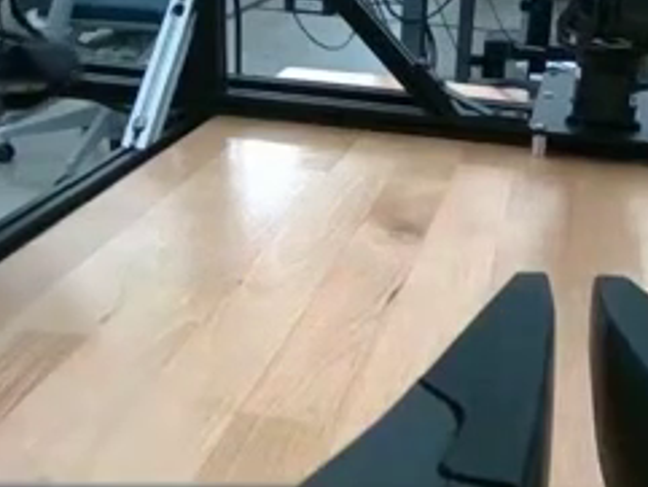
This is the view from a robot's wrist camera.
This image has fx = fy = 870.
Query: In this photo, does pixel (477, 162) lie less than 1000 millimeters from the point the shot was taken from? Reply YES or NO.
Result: YES
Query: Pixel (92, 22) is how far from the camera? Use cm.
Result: 254.3 centimeters
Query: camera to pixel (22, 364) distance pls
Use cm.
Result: 44.9 centimeters
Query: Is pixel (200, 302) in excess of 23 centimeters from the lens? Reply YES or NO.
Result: YES
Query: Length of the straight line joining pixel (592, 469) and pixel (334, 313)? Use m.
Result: 0.173 meters
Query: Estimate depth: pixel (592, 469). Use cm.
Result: 36.3 centimeters
